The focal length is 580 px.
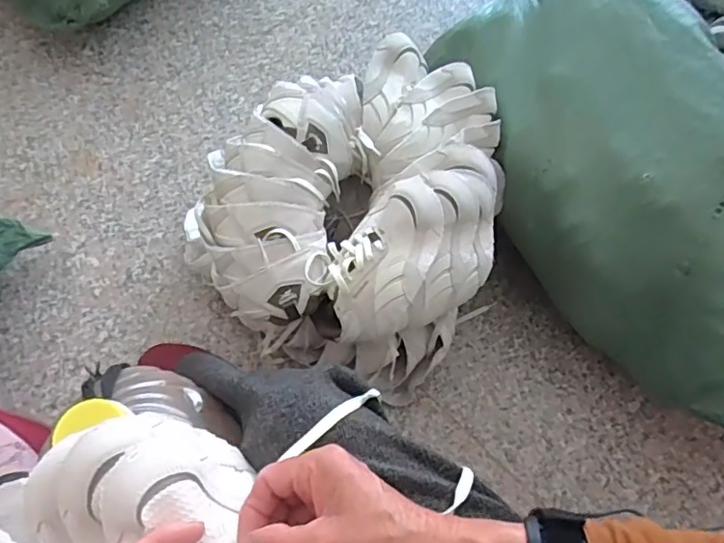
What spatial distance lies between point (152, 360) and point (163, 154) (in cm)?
39.6

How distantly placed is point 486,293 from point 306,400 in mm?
594

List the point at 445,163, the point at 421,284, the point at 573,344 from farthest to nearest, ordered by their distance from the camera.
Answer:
the point at 573,344 → the point at 445,163 → the point at 421,284

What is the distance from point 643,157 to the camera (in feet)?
2.297

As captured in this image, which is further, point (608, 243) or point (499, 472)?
point (499, 472)

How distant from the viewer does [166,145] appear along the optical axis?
103.9 centimetres

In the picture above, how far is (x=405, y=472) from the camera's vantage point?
1.327 feet

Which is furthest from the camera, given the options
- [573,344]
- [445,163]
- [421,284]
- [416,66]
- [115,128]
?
[115,128]

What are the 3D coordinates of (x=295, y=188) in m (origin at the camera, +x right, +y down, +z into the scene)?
(-0.082, -0.101, 0.709)

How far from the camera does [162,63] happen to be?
3.676ft

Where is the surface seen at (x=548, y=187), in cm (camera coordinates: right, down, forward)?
(23.4, -10.5, 74.3)

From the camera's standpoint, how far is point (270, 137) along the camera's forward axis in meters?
0.721

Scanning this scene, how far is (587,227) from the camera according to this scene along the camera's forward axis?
73.1cm

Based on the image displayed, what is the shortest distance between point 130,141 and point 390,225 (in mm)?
607

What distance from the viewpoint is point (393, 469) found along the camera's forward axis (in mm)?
403

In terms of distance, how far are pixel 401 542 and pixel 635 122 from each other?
1.922 ft

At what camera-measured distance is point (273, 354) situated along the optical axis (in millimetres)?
870

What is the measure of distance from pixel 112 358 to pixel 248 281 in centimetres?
32.0

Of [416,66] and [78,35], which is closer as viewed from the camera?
[416,66]

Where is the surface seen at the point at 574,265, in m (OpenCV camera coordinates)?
(0.271, -0.008, 0.756)

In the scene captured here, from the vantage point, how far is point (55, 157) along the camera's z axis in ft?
3.321

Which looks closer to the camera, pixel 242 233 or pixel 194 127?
pixel 242 233

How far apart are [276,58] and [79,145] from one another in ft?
1.334
